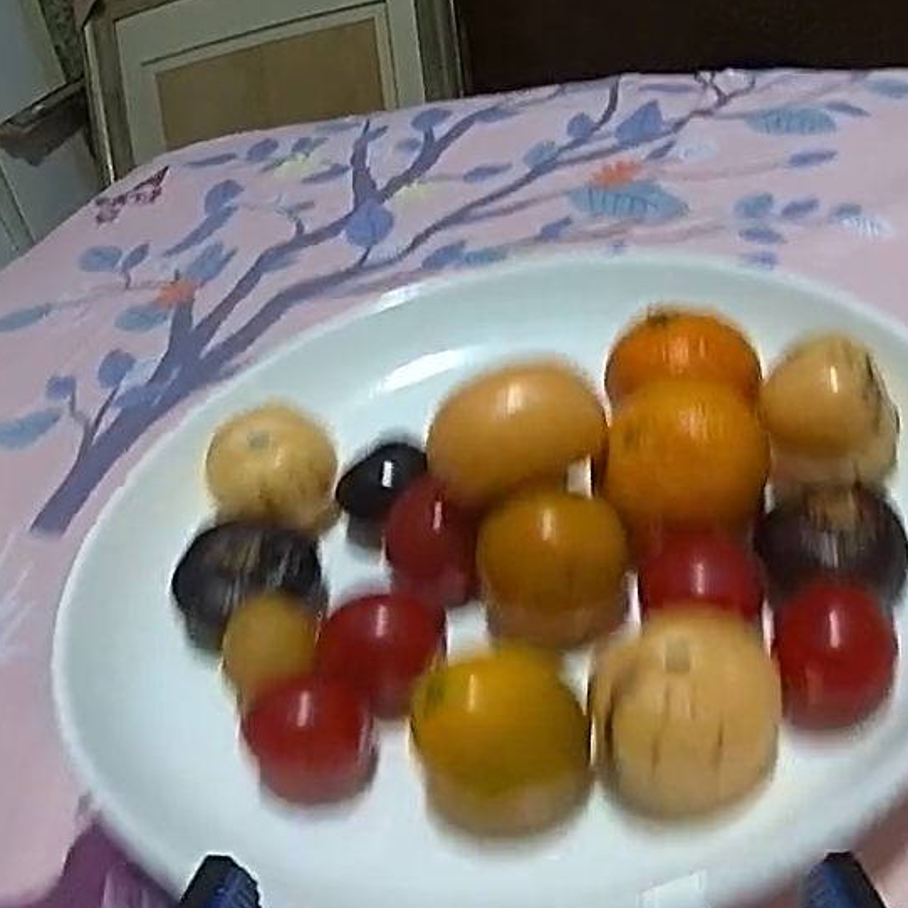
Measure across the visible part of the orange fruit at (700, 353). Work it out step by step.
True span: about 4.2 cm
Edge pixels: (609, 355), (755, 352)
Span in the image = sqrt((755 - 609)^2 + (355 - 352)^2) = 146 px
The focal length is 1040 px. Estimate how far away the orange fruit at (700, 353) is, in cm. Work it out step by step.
Depth = focal length * true span / span in the image = 1040 * 4.2 / 146 = 29.9 cm
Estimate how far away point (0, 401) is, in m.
0.450
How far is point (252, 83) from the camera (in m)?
1.304
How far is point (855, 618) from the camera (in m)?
0.215
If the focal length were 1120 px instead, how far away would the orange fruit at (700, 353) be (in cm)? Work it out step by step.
Depth = focal length * true span / span in the image = 1120 * 4.2 / 146 = 32.2 cm
